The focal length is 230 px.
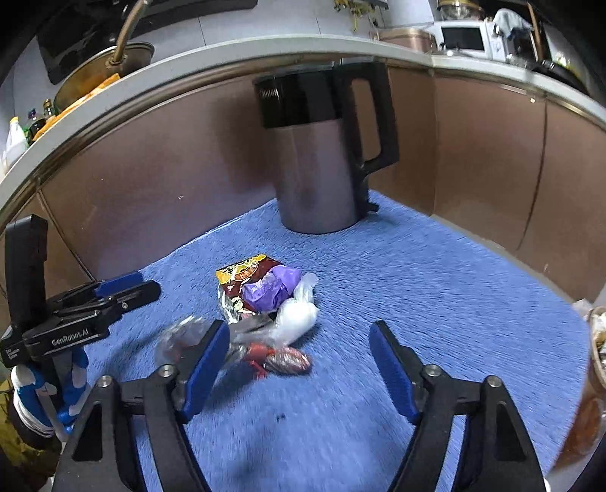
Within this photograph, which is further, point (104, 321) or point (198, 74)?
point (198, 74)

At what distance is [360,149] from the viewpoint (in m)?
0.29

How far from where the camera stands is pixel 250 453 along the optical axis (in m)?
0.14

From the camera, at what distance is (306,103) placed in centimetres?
23.6

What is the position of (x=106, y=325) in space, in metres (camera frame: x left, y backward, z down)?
(0.132, -0.115, 0.042)

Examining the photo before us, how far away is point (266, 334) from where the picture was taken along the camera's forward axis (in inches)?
7.78

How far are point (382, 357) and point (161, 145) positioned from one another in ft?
1.39

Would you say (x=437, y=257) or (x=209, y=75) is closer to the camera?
(x=437, y=257)

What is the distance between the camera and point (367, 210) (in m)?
0.35

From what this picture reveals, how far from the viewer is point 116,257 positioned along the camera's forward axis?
13.55 inches

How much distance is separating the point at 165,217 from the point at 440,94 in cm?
97.1

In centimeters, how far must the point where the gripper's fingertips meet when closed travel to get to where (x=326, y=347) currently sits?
9.2

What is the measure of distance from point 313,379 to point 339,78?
0.33 m

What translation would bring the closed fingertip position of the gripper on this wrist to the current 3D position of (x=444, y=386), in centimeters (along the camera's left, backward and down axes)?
(-4.9, 6.8, 0.6)

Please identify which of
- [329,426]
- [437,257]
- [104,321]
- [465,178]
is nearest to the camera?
[104,321]

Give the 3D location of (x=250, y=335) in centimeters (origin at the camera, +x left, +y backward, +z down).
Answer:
(4.2, -19.2, 6.2)

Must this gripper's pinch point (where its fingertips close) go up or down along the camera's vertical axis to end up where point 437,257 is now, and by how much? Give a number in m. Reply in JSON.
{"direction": "up", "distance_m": 0.044}

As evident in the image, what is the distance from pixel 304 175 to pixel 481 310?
10.86 inches

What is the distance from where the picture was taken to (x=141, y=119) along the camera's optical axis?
10.34 inches

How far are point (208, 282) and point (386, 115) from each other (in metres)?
0.33

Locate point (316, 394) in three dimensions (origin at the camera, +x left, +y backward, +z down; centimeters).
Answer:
(-1.4, -17.4, 11.0)

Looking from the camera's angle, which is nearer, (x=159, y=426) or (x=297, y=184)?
(x=159, y=426)

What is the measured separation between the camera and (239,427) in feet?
0.52

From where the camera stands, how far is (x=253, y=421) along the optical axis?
0.533 ft

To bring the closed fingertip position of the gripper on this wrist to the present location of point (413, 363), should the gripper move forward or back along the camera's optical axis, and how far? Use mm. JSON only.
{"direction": "back", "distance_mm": 53}

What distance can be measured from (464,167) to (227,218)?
0.87 m

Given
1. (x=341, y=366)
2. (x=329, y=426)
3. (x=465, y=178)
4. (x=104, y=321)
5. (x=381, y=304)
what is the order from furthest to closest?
(x=465, y=178) > (x=381, y=304) > (x=341, y=366) > (x=329, y=426) > (x=104, y=321)
